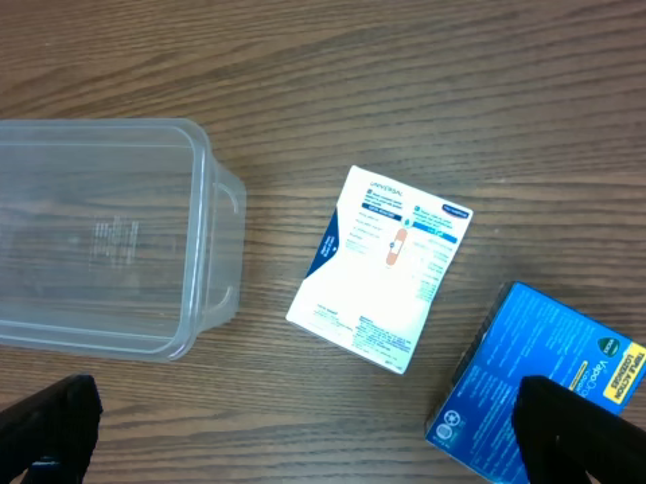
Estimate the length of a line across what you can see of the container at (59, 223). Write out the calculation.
True size ≈ 13.4 cm
Edges: (59, 121), (59, 350)
Size in the image = 350 - 121 = 229 px
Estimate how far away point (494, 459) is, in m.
0.252
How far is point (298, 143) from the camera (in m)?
0.327
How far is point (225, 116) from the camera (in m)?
0.342
